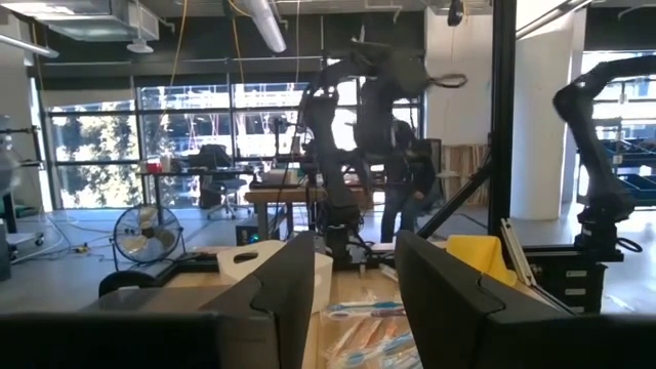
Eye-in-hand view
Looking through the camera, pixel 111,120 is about 178.6 inches away.
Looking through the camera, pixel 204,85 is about 176.2 inches away.
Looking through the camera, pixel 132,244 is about 120.3 inches away.
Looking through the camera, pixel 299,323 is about 3.0 inches away.
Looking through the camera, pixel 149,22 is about 172.1 inches away.
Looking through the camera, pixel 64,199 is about 181.5 inches away.
